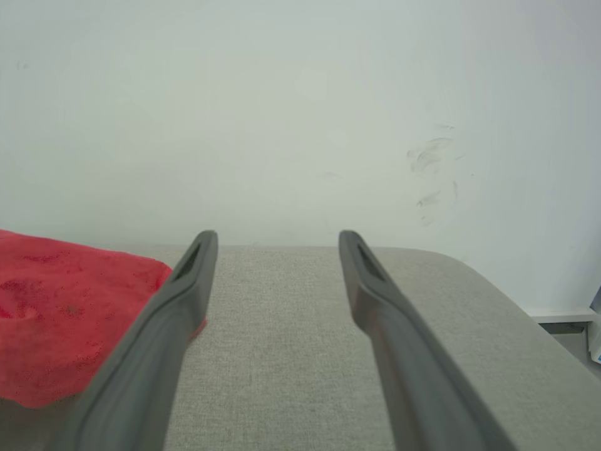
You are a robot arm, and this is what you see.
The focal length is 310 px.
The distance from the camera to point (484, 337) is 32 centimeters.
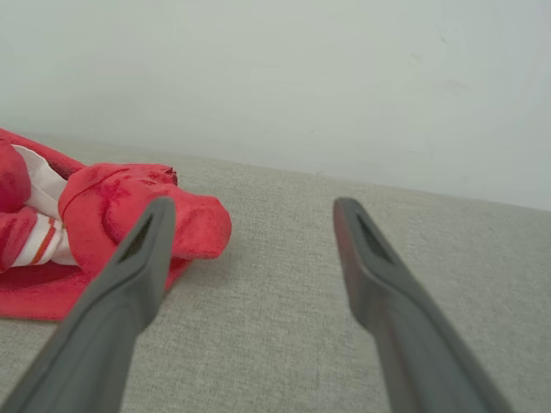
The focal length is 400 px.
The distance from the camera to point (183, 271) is 26 centimeters.
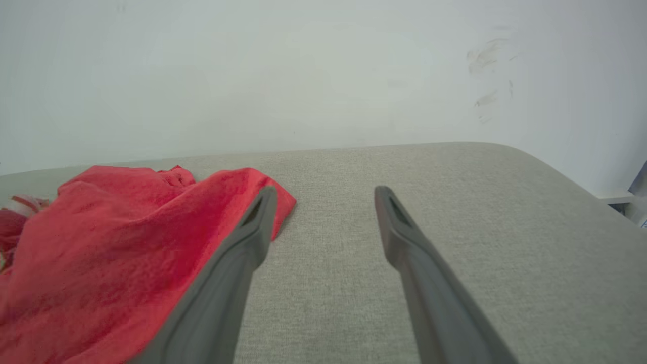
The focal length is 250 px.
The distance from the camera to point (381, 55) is 50 centimeters.
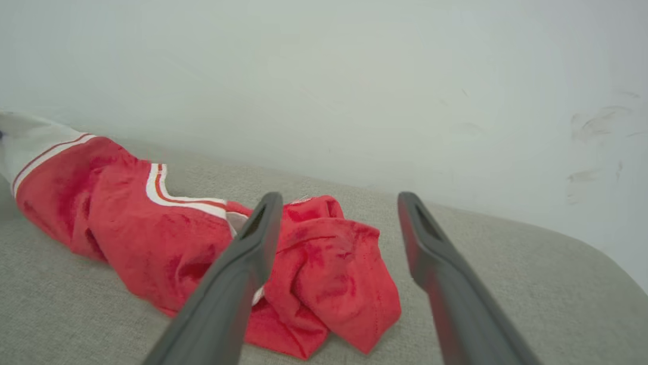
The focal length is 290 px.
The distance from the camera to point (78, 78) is 64 centimeters.
